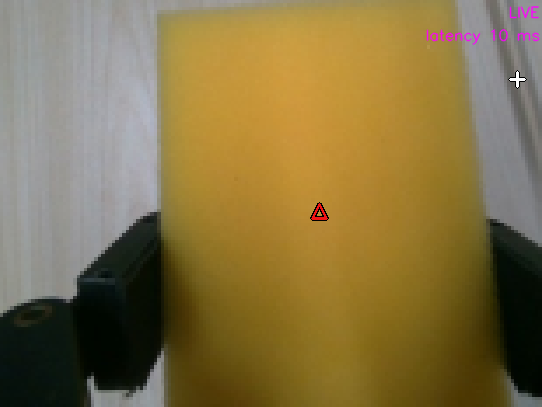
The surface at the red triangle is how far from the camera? 0.065 m.
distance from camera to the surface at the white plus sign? 0.138 m.
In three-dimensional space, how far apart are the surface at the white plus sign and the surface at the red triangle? 0.124 m.
